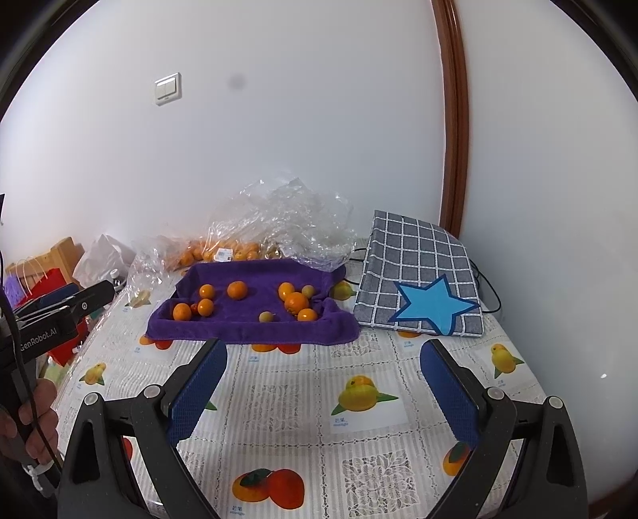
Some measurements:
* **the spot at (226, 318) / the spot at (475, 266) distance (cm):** 63.9
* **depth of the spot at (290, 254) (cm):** 56.8
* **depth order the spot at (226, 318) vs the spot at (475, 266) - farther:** spot at (475, 266)
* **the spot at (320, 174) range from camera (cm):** 63.7
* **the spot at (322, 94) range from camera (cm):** 52.0
